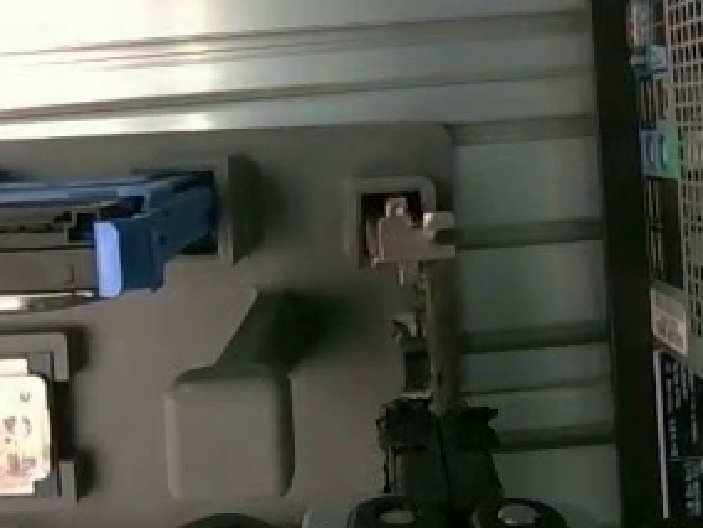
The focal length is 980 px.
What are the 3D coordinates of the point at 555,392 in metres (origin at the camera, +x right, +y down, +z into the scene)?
(0.078, 0.049, 0.378)

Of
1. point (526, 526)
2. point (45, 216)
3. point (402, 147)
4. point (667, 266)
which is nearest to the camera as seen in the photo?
point (526, 526)

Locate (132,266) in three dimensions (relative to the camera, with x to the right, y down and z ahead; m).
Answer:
(-0.047, 0.000, 0.214)

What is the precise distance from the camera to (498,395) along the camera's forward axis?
0.380 meters

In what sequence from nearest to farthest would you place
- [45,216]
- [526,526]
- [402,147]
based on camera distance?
1. [526,526]
2. [45,216]
3. [402,147]

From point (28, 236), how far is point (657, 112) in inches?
8.26

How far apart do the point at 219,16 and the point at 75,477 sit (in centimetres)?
17.8

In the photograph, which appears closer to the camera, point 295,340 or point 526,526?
point 526,526

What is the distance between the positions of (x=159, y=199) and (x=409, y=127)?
13.6cm

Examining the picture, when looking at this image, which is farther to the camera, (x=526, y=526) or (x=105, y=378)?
(x=105, y=378)

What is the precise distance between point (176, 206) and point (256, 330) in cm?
5.2

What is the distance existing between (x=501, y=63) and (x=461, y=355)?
112 millimetres

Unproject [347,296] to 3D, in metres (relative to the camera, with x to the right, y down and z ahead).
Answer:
(-0.001, 0.011, 0.369)

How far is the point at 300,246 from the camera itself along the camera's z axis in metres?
0.367

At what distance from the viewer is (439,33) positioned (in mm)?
360

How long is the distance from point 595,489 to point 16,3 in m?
0.288

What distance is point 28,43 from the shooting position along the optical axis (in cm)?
36.5

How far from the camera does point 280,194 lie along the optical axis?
36.5cm

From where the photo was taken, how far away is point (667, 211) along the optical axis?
12.90 inches

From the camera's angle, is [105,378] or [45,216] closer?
[45,216]

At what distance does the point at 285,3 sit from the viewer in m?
0.360

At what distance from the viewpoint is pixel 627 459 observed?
36.6 centimetres

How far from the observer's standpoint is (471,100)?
36.3 cm
